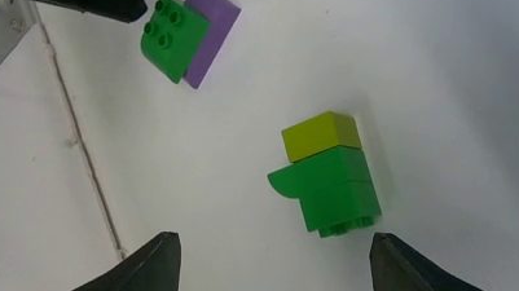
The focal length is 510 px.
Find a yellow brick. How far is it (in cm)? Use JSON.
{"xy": [328, 131], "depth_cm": 26.8}
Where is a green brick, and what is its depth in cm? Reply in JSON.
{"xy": [175, 31], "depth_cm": 32.0}
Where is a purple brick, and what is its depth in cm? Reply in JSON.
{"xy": [206, 1], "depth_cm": 33.9}
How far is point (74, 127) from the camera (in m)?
0.42
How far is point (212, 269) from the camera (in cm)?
34.1
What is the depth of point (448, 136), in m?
0.26
